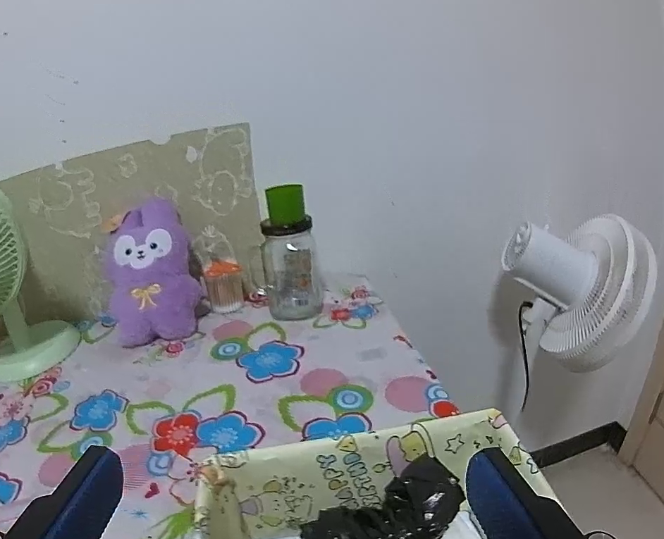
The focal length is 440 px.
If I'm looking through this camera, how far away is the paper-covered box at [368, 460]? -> Looks like 25.6 cm.
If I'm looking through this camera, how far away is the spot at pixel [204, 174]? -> Looks like 67.4 cm.
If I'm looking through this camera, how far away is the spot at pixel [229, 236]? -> Looks like 71.6 cm.
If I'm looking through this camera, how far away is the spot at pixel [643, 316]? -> Looks like 55.6 cm.
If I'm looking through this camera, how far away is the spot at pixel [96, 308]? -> Looks like 69.9 cm.
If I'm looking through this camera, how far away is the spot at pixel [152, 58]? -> Looks like 59.2 cm.
